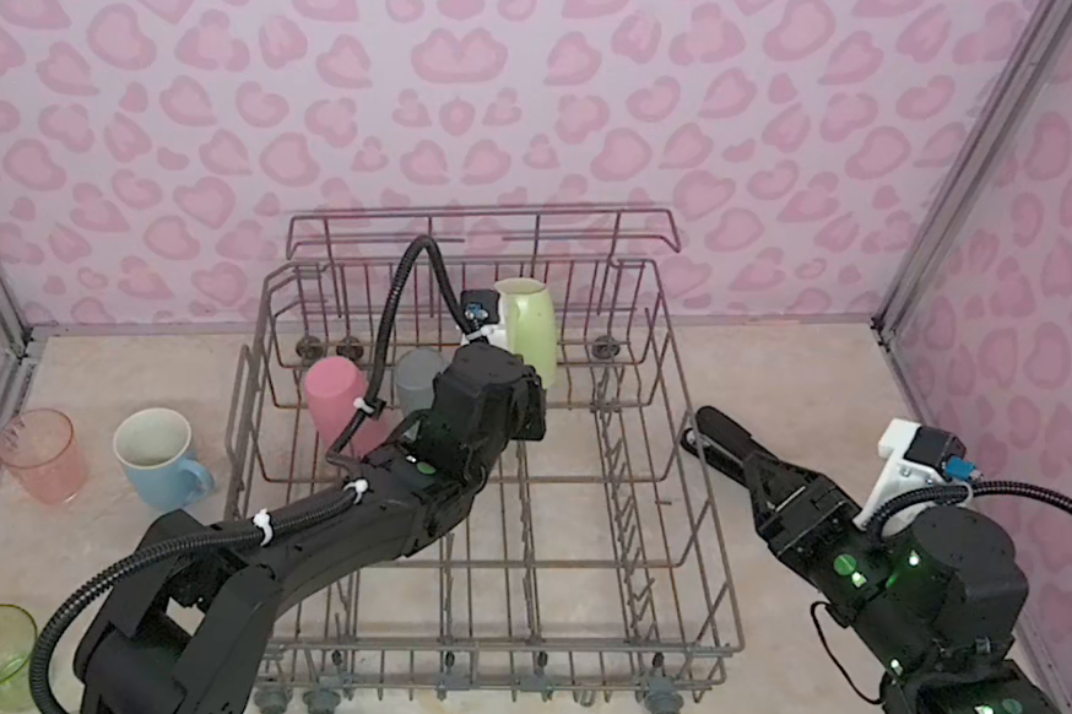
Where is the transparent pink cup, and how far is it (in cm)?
(54, 456), 99.1 cm
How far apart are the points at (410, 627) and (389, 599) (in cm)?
4.5
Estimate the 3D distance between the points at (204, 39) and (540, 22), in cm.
35.2
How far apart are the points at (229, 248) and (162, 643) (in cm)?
71.0
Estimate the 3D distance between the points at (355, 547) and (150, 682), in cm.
16.5
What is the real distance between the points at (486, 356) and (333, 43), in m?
0.433
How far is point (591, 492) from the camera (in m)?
1.063
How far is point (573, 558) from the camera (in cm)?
100.8
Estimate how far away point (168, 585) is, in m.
0.579
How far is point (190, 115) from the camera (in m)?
1.031
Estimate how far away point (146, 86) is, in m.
1.003
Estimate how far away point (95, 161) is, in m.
1.067
